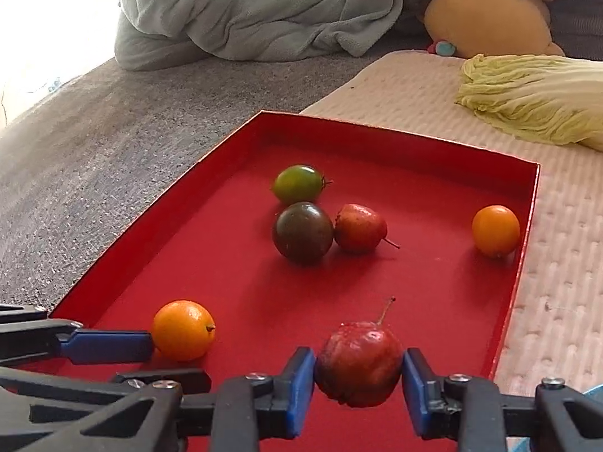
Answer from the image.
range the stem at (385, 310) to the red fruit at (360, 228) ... 5.3 cm
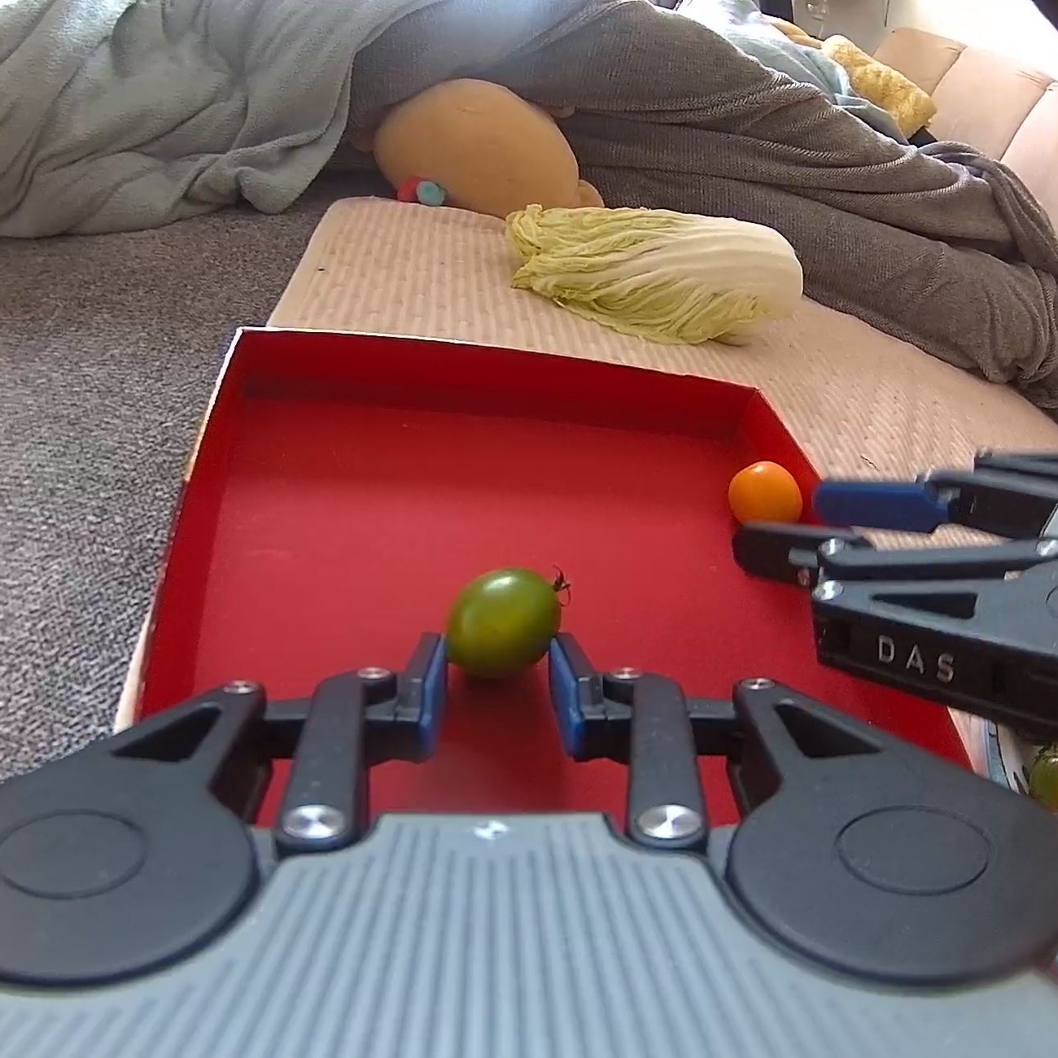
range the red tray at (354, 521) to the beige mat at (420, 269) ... 20.9 cm
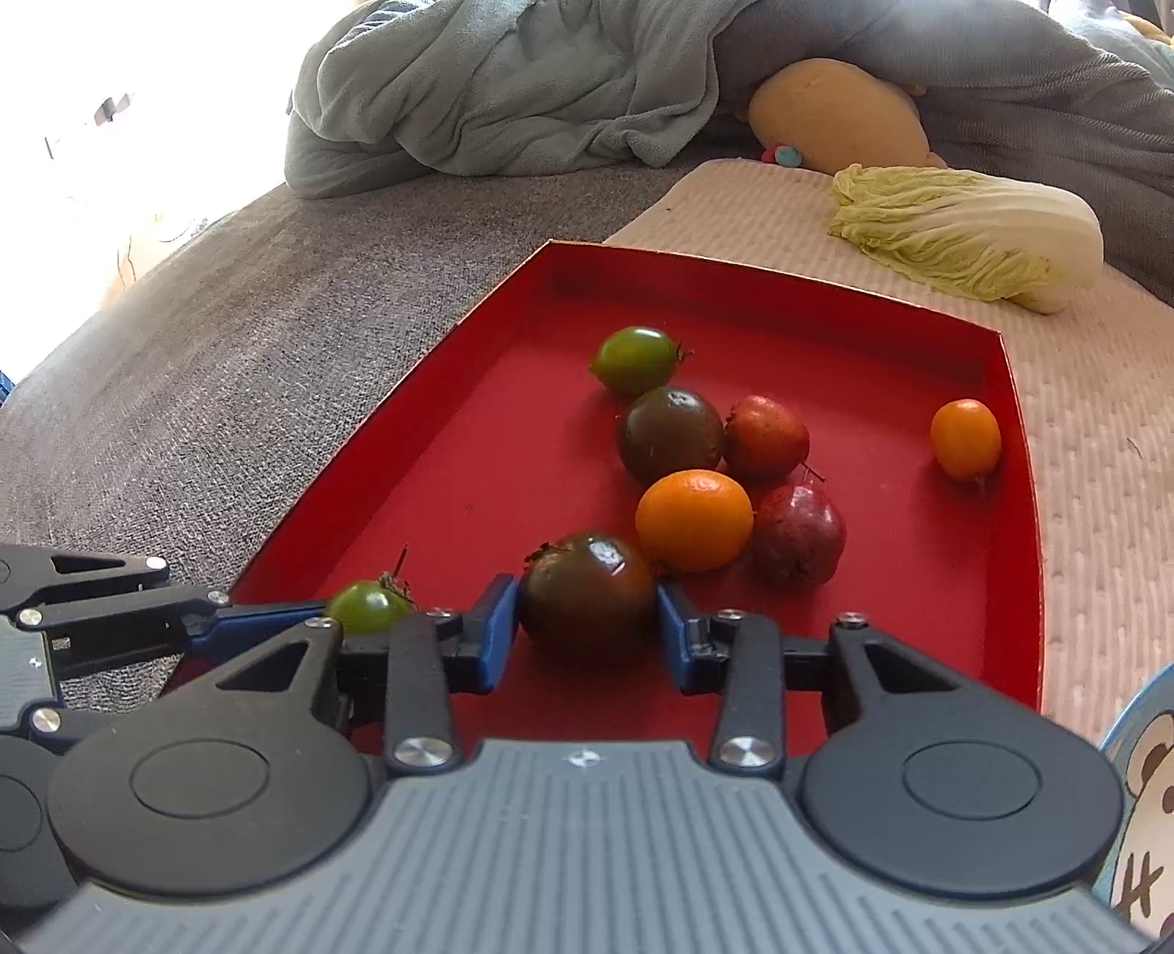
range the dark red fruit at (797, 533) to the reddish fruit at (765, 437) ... 4.2 cm
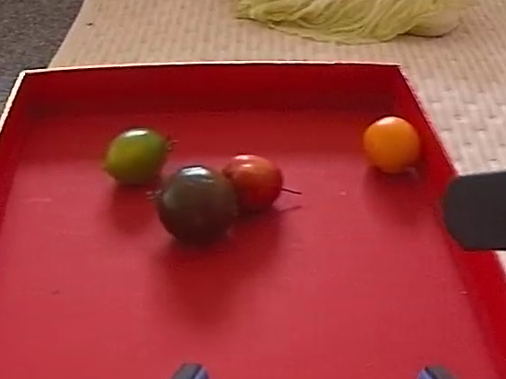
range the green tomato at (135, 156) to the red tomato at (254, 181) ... 6.7 cm
